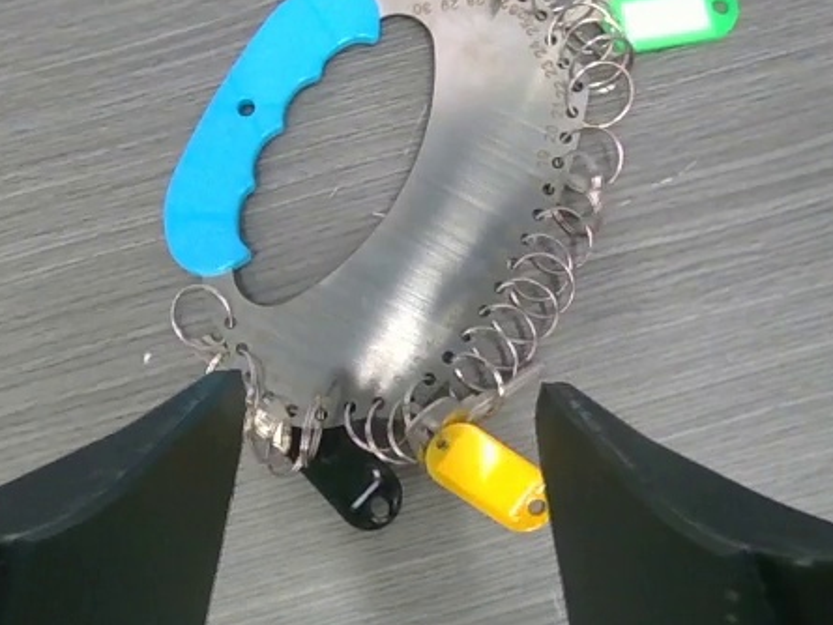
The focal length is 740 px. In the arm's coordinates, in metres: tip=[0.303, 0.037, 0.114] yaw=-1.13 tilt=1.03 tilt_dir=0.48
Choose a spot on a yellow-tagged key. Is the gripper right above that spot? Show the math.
Yellow-tagged key: at (468, 463)
Spot straight below the gripper: (413, 412)
Gap right in the picture ≈ 0.018 m
Gap up in the picture ≈ -0.015 m
Picture right, in the arm's axes = (cos(yaw), sin(yaw)) = (cos(-1.13), sin(-1.13)) = (0.427, -0.904)
Picture up, in the arm's axes = (-sin(yaw), cos(yaw)) = (0.904, 0.427)
Move = gap right · picture right + gap up · picture up = 0.018 · (0.427, -0.904) + (-0.015) · (0.904, 0.427) = (-0.006, -0.023) m
Target = tip + move = (0.303, 0.037) + (-0.006, -0.023) = (0.297, 0.014) m
Length of the move = √((-0.006)² + (-0.023)²) = 0.024 m
Lined up (within 0.02 m)? 0.024 ≥ 0.02, so no
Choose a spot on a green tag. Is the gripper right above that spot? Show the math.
Green tag: at (682, 14)
Spot straight below the gripper: (413, 412)
Gap right in the picture ≈ 0.094 m
Gap up in the picture ≈ 0.138 m
Picture right, in the arm's axes = (cos(yaw), sin(yaw)) = (cos(-1.13), sin(-1.13)) = (0.427, -0.904)
Picture up, in the arm's axes = (-sin(yaw), cos(yaw)) = (0.904, 0.427)
Move = gap right · picture right + gap up · picture up = 0.094 · (0.427, -0.904) + 0.138 · (0.904, 0.427) = (0.165, -0.026) m
Target = tip + move = (0.303, 0.037) + (0.165, -0.026) = (0.468, 0.011) m
Length of the move = √(0.165² + (-0.026)²) = 0.167 m
Lined up (within 0.02 m)? 0.167 ≥ 0.02, so no
